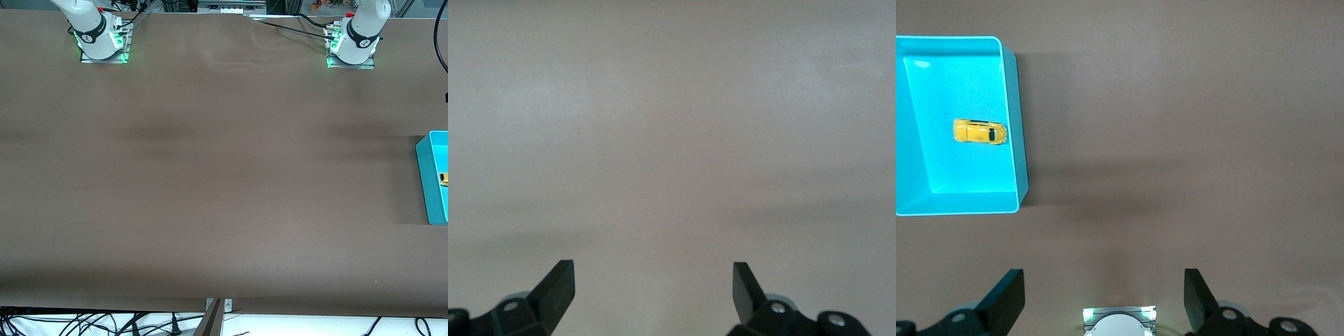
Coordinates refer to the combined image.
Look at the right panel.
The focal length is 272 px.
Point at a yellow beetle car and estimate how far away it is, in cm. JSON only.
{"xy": [980, 131], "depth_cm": 55.6}
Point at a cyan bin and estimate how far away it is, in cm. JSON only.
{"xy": [1013, 126], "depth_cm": 51.7}
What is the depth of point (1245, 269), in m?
0.715
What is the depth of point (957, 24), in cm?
53.3
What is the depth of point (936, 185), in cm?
61.4
